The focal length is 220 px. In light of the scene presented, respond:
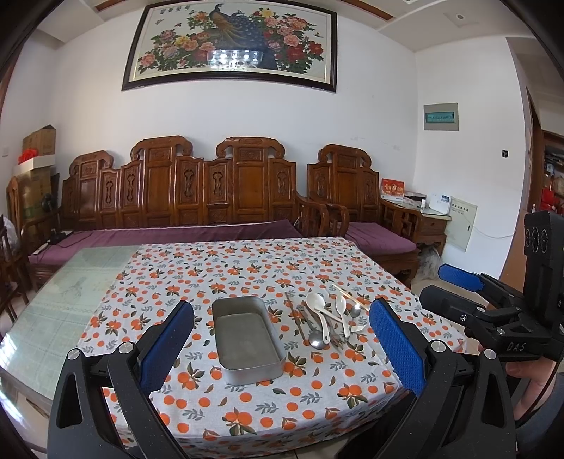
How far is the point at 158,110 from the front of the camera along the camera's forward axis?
1.269m

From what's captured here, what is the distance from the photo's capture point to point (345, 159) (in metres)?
1.716

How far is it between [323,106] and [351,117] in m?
0.286

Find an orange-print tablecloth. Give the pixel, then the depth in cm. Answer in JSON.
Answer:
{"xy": [246, 268], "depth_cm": 75.0}

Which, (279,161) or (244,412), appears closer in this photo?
(244,412)

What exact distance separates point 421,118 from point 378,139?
692mm

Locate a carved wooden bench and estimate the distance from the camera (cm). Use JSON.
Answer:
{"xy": [197, 197], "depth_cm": 148.8}

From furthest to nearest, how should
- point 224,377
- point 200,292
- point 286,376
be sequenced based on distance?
1. point 200,292
2. point 286,376
3. point 224,377

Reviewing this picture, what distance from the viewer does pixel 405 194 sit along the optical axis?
186.2 centimetres

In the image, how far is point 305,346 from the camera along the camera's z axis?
0.433m

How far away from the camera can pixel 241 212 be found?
1.580 meters

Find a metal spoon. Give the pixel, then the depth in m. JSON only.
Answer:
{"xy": [316, 339], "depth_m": 0.450}

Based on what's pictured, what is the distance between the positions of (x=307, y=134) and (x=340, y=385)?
1.724 metres

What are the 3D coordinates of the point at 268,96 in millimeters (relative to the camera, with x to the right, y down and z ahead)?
(-108, -1134, 1444)

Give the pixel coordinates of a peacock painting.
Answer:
(229, 46)

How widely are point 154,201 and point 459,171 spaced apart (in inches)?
101.96

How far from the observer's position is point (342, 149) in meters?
1.684

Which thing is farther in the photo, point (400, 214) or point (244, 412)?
point (400, 214)

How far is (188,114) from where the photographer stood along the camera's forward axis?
135.1 cm

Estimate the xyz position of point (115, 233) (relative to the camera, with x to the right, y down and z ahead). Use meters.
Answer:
(-1.213, -0.051, 1.241)

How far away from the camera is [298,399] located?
1.012 ft

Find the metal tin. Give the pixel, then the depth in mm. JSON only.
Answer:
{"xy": [244, 339], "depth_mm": 440}
